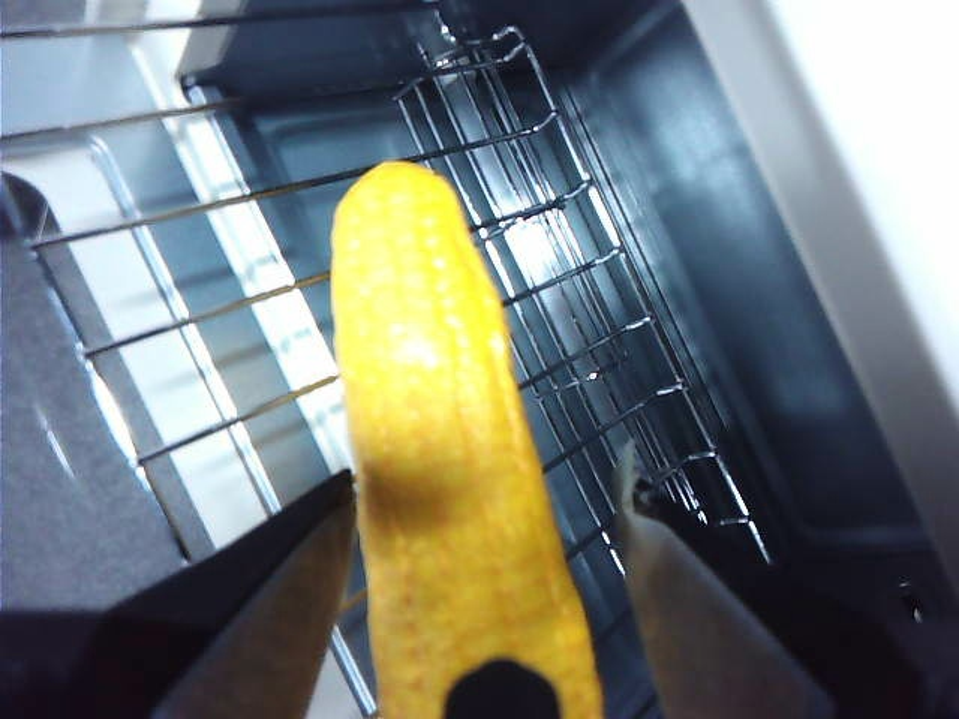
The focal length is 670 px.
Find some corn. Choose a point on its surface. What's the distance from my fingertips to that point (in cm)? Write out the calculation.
Where the fingertips would meet: at (490, 487), depth ≈ 13.4 cm
Corn: at (442, 450), depth ≈ 12.4 cm
Ahead = object depth − fingertip depth = 12.4 − 13.4 = -1.0 cm
Right of the fingertips ≈ -0.9 cm
Down from the fingertips ≈ -0.9 cm
Distance = √(ahead² + right² + down²) = √((-1.0)² + (-0.9)² + (-0.9)²) = 1.6 cm
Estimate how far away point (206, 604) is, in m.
0.082
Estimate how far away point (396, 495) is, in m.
0.124
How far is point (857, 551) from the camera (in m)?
0.282
